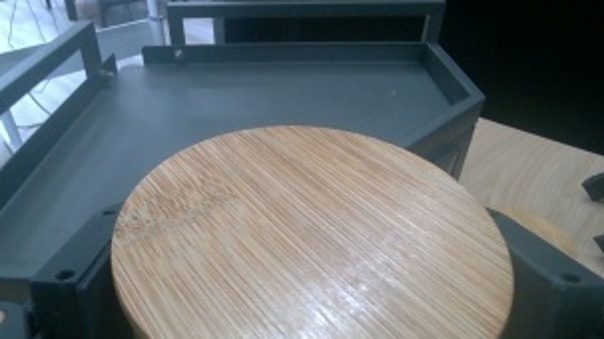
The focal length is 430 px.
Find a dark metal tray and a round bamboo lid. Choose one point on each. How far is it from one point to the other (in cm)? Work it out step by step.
Dark metal tray: at (234, 100), depth ≈ 31.4 cm
Round bamboo lid: at (313, 260), depth ≈ 6.8 cm
Gap across the image ≈ 8.6 cm
Depth gap = 31.4 − 6.8 = 24.6 cm
Total distance = √(gap across the image² + depth gap²) = √(8.6² + 24.6²) = 26.1 cm
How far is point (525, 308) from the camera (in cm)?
7.2
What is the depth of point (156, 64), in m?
0.377
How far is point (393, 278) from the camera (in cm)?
6.5
